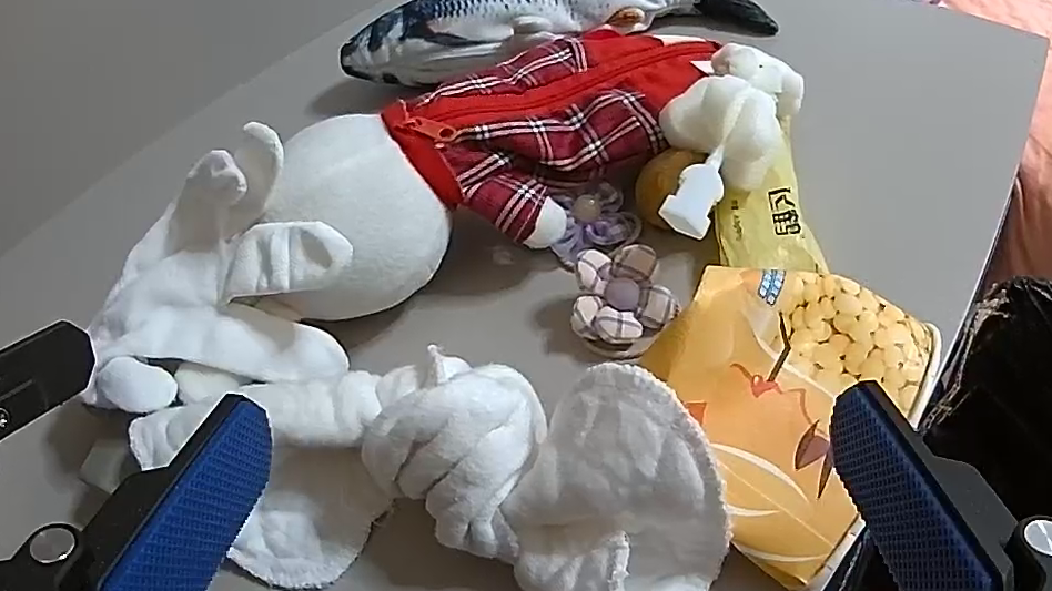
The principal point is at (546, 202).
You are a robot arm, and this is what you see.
1. Write the position of the small fabric flower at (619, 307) relative to the camera as x, y, z, in mm, using the axes x right, y down, z forward.
(25, 37, 246)
2. If the camera's axes are x right, y down, z forward, what are the coordinates of the plush fish relative to the camera, in mm?
(-49, -102, 379)
